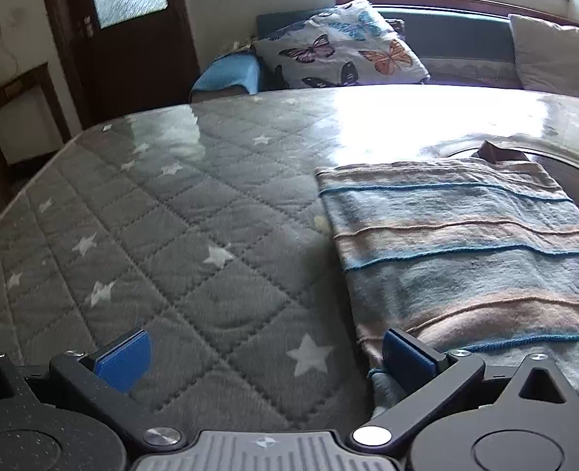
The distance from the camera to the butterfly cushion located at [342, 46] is 131.7 cm.
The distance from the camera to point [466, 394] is 7.9 cm.
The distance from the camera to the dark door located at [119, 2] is 174.5 cm.
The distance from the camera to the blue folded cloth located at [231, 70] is 119.1 cm.
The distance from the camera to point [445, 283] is 17.8 cm.
